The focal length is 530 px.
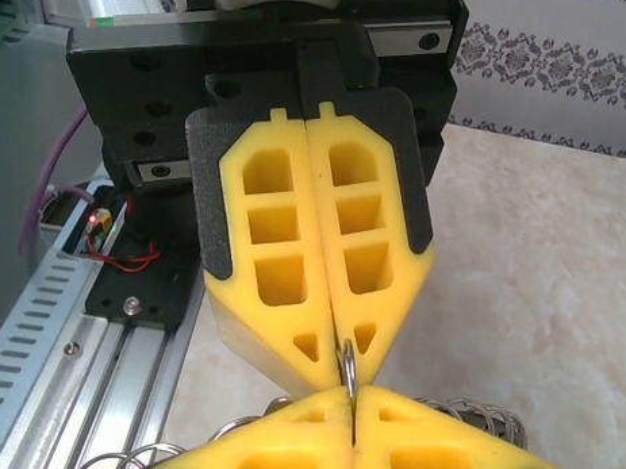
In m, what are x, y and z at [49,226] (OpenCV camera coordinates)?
(-0.218, -0.007, 0.457)

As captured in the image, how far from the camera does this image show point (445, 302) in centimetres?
46.3

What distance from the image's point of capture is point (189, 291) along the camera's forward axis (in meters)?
0.43

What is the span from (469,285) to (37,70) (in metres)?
0.51

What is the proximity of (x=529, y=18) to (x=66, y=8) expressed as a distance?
0.56 m

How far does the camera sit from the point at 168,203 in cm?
40.6

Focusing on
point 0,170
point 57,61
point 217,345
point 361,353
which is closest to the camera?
point 361,353

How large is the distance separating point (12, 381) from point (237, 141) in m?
0.33

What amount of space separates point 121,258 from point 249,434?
385 mm

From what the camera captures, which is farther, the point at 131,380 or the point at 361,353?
the point at 131,380

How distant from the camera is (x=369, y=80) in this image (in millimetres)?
126

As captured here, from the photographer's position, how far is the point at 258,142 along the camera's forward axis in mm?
119

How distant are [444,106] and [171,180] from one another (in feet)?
0.29

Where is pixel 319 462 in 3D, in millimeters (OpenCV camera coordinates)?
(1, 29, 69)

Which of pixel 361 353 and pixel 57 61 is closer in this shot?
pixel 361 353

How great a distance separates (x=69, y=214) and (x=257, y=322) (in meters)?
0.41

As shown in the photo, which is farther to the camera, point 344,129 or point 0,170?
point 0,170

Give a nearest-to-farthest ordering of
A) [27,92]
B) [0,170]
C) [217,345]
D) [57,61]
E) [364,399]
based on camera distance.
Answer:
[364,399], [217,345], [0,170], [27,92], [57,61]

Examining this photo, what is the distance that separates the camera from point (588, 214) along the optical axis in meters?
0.57

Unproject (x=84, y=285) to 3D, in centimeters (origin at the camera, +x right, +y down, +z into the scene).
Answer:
(-17.5, 3.9, 42.3)

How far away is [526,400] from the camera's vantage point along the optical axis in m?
0.41

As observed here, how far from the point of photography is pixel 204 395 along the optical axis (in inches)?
14.88

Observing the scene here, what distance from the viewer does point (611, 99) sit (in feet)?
2.24
